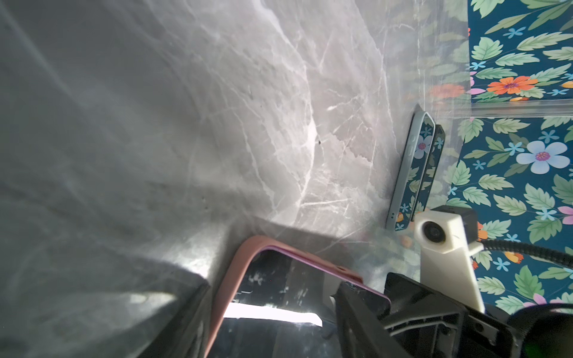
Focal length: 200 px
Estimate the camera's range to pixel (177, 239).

approx. 82 mm

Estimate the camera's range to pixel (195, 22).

approx. 71 mm

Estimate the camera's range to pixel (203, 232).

approx. 89 mm

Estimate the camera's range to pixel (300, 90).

approx. 113 mm

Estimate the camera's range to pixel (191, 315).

approx. 71 mm

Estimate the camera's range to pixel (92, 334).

approx. 69 mm

